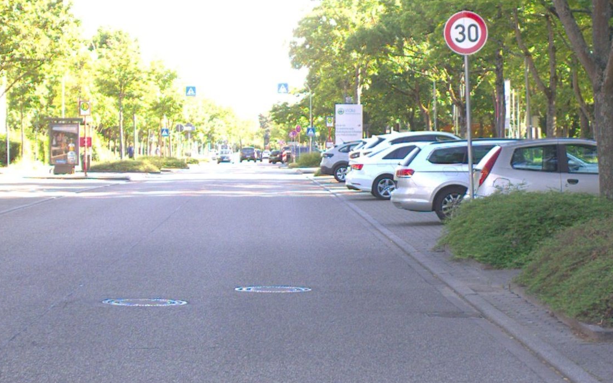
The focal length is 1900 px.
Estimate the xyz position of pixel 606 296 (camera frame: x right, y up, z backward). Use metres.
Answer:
(2.38, -0.83, -15.06)

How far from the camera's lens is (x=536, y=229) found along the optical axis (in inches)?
863

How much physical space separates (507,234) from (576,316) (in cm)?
667

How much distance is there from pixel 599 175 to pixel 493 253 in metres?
6.21

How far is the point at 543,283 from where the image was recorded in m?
18.2

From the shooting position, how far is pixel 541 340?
1449 centimetres

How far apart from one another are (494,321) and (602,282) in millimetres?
1567

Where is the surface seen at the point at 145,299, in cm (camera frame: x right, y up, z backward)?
(-154, -103, -1816)

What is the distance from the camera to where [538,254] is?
853 inches

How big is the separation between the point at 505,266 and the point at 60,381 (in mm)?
10254

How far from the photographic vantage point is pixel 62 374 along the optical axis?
40.7ft

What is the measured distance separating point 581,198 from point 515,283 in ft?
12.9

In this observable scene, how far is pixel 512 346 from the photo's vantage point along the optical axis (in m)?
14.4

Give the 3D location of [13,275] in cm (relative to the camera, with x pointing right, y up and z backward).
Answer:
(-327, -93, -2120)

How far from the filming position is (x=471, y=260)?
23645 millimetres

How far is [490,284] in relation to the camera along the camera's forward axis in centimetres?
2000

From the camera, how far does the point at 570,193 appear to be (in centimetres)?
2420
